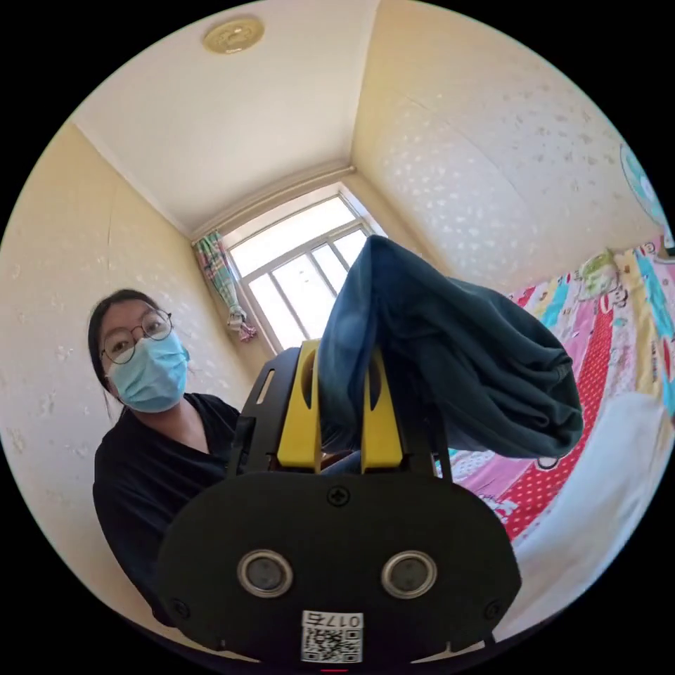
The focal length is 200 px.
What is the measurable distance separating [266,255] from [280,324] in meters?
0.88

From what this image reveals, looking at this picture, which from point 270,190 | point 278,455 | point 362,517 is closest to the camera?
point 362,517

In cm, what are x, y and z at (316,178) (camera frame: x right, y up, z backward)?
(-24.7, 199.1, -184.7)

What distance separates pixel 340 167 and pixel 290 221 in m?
0.97

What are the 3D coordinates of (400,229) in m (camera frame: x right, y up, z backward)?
(0.728, 1.312, -1.950)

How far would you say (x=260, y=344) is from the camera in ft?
6.11

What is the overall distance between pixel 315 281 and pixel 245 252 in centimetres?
97.2

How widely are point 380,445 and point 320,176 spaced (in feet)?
8.96

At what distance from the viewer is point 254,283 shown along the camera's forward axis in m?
2.03

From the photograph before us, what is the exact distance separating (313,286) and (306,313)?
31.9 centimetres

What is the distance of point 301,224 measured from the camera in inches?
83.82

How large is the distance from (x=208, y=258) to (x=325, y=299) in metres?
1.38

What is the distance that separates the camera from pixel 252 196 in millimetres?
1773

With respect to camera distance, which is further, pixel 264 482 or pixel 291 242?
pixel 291 242

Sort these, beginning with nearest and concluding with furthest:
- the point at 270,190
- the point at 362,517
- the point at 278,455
the point at 362,517 < the point at 278,455 < the point at 270,190

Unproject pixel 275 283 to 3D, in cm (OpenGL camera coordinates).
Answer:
(-66.6, 66.9, -203.3)

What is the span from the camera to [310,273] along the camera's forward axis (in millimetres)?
2077

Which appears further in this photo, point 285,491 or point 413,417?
point 413,417

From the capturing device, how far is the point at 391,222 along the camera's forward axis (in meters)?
1.95

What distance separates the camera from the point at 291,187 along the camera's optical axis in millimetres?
1819

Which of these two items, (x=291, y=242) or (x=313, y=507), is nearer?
(x=313, y=507)

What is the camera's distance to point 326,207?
7.093 feet

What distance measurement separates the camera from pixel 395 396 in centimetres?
7.9
